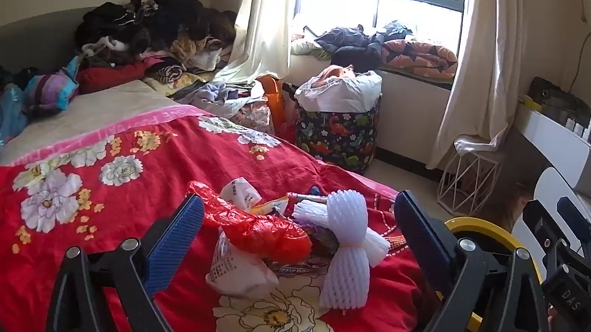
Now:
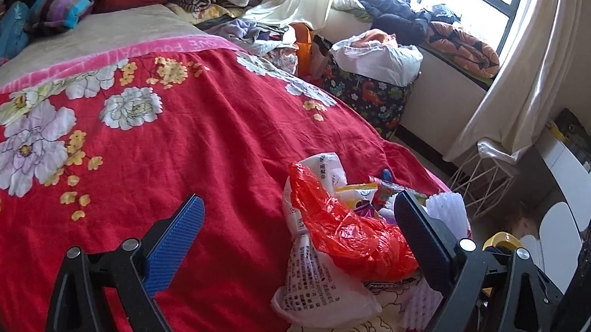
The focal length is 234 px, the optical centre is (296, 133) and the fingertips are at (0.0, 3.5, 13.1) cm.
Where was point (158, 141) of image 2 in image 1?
[140, 190]
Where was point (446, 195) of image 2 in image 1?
[337, 193]
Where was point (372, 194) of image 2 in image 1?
[284, 204]
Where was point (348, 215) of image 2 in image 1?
[232, 211]
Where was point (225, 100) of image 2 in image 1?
[187, 157]
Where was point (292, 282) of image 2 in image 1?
[213, 260]
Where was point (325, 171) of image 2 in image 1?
[236, 190]
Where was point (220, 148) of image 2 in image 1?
[181, 190]
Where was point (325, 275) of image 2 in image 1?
[228, 252]
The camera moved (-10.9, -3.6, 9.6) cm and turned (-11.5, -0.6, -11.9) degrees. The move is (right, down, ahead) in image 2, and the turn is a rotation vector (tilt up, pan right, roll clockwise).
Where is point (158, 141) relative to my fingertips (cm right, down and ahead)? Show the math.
In image 1: (140, 190)
Lens distortion: too large to triangulate
Depth ≈ 26.1 cm
Right of the camera ≈ -17.5 cm
Down from the camera ≈ 1.0 cm
From the fingertips = (right, down, depth) - fingertips = (-17.5, 1.0, 26.1) - (0.0, 3.5, 13.1) = (-17.5, -2.5, 13.0) cm
Between the fingers? no
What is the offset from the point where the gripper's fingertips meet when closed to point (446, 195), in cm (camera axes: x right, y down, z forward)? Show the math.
In image 1: (337, 193)
Lens distortion: too large to triangulate
Depth ≈ 20.0 cm
Right of the camera ≈ 15.6 cm
Down from the camera ≈ 6.5 cm
From the fingertips = (right, down, depth) - fingertips = (15.6, 6.5, 20.0) - (0.0, 3.5, 13.1) = (15.6, 3.0, 6.9) cm
Between the fingers? no
